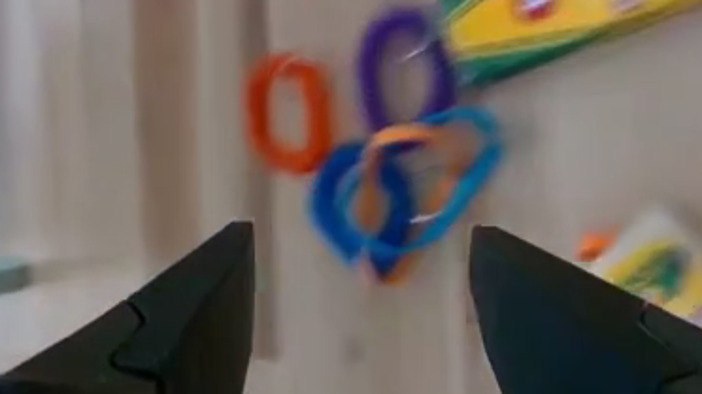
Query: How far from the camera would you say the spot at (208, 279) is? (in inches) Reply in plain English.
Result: The depth is 3.2 inches.
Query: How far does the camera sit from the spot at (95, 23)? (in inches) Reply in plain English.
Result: The depth is 13.2 inches.
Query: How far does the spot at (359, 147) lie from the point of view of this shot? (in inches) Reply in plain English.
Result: 10.5 inches.
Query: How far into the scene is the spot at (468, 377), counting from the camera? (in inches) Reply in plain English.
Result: Its depth is about 10.1 inches.
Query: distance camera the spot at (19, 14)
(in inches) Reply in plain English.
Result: 14.3 inches.
